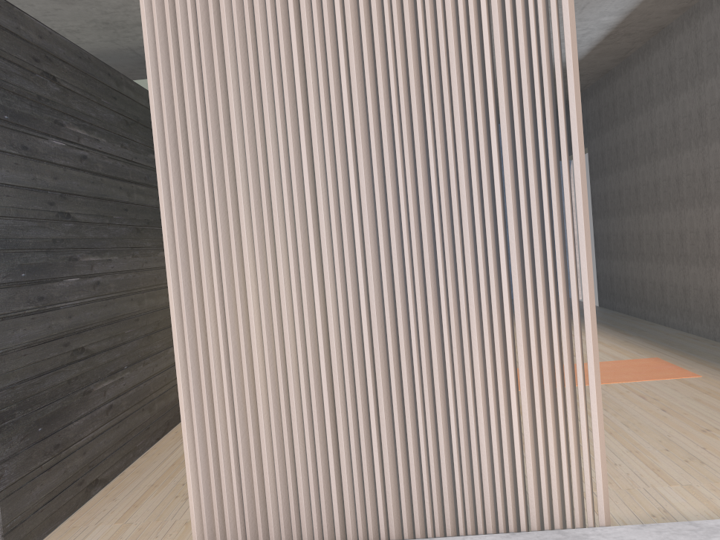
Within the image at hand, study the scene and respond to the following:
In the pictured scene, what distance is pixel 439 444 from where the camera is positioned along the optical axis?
1.74 m

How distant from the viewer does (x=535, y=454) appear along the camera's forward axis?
1.75 m

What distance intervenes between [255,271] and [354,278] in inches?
10.4

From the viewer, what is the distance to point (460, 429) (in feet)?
5.68

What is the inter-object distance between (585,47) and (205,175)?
18.5ft

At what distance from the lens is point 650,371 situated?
4.55m

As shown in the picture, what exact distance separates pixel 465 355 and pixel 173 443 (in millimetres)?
2586

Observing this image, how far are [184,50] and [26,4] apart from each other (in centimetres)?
323

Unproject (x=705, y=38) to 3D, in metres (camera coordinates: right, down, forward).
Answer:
(2.74, -1.84, 5.22)

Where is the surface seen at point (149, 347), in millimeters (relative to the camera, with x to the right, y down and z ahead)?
(-1229, 456, 3857)

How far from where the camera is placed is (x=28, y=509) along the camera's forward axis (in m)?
2.50

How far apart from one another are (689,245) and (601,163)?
7.92 feet

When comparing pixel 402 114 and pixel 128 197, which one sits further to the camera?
pixel 128 197

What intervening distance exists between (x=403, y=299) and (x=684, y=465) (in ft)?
5.88

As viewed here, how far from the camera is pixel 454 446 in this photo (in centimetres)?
173

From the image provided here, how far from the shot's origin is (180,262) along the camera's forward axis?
175 cm

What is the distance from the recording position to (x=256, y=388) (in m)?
1.75

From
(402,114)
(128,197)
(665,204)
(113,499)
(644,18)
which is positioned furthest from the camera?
(665,204)

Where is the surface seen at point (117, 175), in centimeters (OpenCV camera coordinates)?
(-132, -51, 361)

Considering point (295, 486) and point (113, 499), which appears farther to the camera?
point (113, 499)

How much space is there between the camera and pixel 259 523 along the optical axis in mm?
1762

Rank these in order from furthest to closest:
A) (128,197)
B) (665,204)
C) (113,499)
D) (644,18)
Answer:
(665,204) > (644,18) > (128,197) > (113,499)

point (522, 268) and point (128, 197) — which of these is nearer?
point (522, 268)
